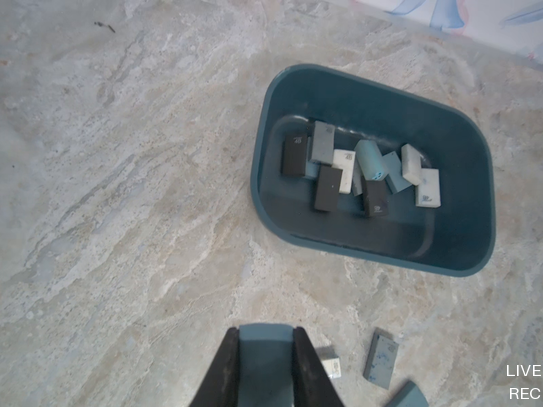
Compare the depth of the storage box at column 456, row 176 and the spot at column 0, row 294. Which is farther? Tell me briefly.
Farther: the storage box at column 456, row 176
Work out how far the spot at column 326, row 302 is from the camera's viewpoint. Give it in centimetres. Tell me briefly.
It's about 24.6 centimetres away.
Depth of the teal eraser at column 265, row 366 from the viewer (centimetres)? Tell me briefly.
Close to 8.2 centimetres.
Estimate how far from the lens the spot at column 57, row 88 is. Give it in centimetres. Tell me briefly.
Somewhere near 23.3 centimetres.
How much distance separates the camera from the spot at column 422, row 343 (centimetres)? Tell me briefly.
The depth is 25.9 centimetres.
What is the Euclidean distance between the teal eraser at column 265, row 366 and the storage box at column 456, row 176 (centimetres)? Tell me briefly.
Close to 30.0 centimetres.
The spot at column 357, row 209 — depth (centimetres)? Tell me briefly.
Somewhere near 27.2 centimetres.
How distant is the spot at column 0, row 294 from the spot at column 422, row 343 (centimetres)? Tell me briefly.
They're about 41.7 centimetres apart.
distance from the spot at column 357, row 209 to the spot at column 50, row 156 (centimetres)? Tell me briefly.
My estimate is 32.6 centimetres.
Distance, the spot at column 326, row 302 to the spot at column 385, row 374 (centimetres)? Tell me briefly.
~8.7 centimetres
